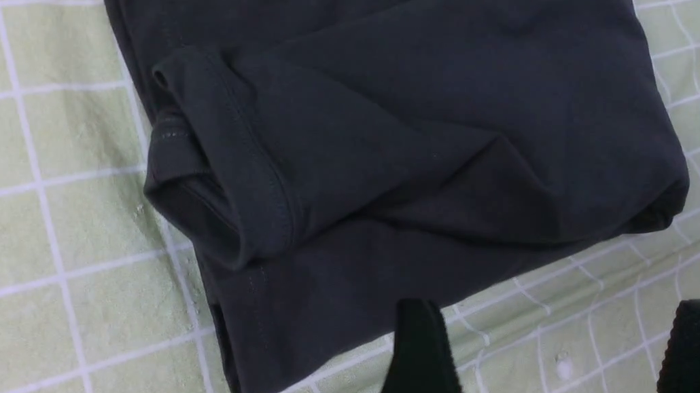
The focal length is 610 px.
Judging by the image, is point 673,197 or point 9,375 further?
point 673,197

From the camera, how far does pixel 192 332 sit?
0.28 m

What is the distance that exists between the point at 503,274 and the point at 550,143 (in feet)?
0.26

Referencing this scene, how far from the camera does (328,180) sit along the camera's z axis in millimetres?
248

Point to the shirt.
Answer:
(398, 110)

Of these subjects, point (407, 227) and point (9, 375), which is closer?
point (9, 375)

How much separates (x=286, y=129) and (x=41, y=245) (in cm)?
11.3

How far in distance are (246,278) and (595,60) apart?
0.27m

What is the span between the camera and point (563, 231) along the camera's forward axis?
0.33 m

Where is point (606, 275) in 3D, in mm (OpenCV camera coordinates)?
(168, 52, 412)

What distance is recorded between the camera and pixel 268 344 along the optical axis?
0.26 meters

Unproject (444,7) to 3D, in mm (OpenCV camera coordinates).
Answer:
(52, -106, 345)

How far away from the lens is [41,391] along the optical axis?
9.59 inches

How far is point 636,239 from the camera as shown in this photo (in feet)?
1.42

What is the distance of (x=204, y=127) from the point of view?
0.808ft

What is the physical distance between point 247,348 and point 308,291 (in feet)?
0.12

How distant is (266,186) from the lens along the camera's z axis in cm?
23.9

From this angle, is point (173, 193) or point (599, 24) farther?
point (599, 24)
